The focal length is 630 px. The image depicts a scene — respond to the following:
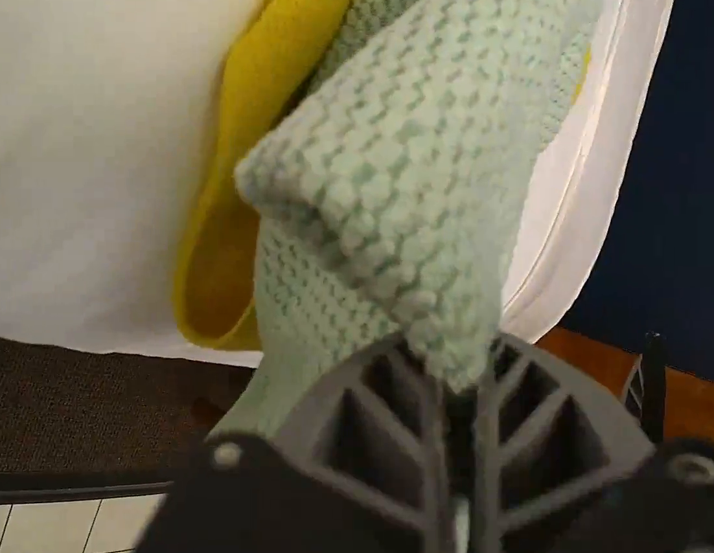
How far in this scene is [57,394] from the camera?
1.153m

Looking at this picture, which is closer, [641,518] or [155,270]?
[641,518]

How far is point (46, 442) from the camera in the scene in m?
1.167

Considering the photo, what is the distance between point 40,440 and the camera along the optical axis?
115.4 centimetres

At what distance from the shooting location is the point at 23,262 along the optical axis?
152 mm

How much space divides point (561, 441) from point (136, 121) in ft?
0.373

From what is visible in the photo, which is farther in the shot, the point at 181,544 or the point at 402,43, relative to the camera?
the point at 402,43

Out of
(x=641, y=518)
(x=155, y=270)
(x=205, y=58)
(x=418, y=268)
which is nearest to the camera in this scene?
(x=641, y=518)

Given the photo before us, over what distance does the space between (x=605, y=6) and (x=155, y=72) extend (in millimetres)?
361

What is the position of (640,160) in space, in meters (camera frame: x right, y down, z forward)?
(0.614, -0.238, 1.288)

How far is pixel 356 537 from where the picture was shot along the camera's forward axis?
7.3 cm

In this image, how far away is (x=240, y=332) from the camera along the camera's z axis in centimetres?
18.4

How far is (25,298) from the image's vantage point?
6.25 inches

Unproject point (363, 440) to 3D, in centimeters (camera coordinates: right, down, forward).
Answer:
(0.1, 2.5, 9.7)

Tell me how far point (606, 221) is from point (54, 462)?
41.70 inches

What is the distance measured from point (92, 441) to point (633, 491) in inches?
52.07

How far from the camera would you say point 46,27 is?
11.5 cm

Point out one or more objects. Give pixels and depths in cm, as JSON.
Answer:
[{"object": "folded mint-green waffle towel", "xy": [429, 137], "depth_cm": 11.2}]
